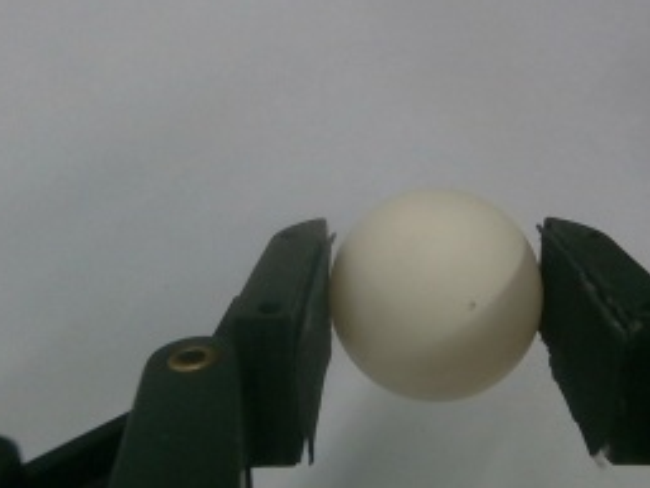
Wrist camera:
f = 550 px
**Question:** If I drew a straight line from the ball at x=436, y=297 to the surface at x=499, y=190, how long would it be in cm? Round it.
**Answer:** 16 cm

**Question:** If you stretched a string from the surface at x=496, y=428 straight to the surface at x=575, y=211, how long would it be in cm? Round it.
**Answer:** 10 cm

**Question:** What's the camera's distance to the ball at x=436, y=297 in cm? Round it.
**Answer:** 8 cm

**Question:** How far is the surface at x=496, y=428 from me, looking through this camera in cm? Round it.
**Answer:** 17 cm

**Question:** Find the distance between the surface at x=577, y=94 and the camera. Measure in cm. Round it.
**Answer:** 27 cm

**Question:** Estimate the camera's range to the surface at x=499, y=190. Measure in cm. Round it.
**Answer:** 22 cm

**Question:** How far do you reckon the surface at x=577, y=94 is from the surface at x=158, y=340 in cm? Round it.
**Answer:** 23 cm

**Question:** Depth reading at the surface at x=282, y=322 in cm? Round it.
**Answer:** 7 cm

